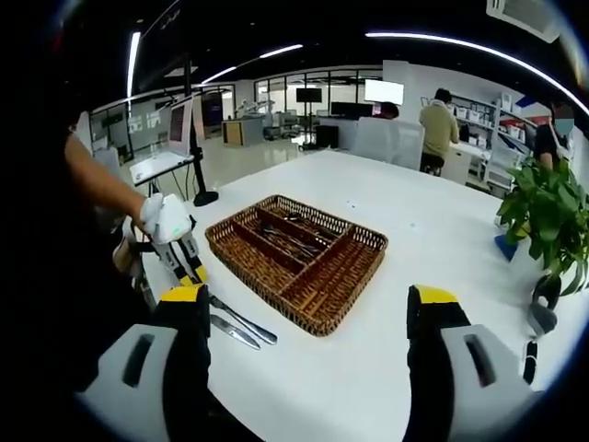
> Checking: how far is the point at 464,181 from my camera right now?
2.06 m
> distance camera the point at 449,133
1.63 m
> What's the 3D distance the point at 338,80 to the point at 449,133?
4.68 m
